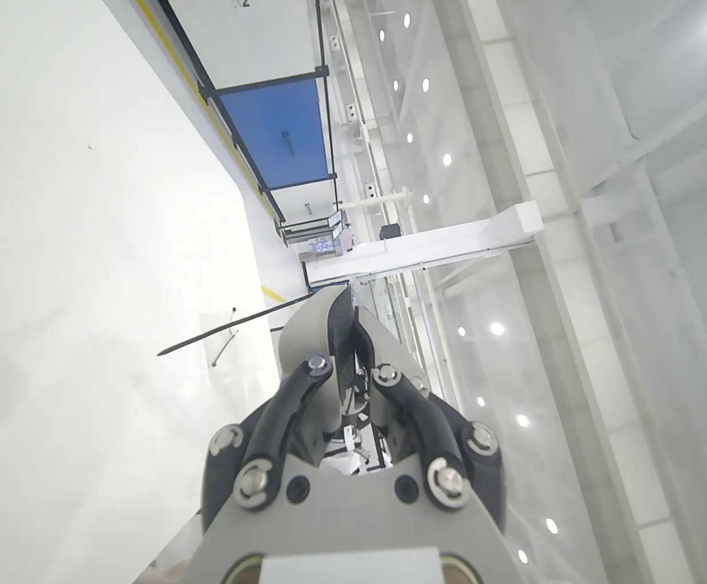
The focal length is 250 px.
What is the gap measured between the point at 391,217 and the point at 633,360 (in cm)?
372.7

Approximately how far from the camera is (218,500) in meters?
0.060

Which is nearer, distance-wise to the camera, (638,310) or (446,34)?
(638,310)

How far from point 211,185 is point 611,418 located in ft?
13.433

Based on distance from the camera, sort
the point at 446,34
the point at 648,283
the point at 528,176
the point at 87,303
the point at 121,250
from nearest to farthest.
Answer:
the point at 87,303 → the point at 121,250 → the point at 648,283 → the point at 528,176 → the point at 446,34

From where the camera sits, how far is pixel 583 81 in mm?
2876

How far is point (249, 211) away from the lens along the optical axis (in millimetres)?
2010

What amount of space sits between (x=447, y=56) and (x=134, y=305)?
17.673 ft

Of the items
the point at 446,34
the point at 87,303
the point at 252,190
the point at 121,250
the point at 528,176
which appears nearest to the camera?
the point at 87,303

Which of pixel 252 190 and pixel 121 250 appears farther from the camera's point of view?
pixel 252 190

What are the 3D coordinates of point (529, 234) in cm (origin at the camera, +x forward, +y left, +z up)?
(314.3, -214.6, 70.4)

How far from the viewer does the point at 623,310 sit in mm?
2795

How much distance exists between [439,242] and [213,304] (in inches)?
136.81

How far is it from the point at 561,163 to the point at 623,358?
7.782 ft

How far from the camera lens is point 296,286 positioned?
2.980m

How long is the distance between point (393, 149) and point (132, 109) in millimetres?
5357

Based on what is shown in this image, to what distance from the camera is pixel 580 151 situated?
9.826 ft

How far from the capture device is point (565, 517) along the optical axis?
3.159 m

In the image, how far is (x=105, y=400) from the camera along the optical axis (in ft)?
0.646

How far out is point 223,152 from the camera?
69.58 inches

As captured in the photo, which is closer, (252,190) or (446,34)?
(252,190)

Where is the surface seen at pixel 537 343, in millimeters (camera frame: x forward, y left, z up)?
(3378, -2431, -680)

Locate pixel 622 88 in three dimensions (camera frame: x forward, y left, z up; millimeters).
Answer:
(2586, -2656, 2013)
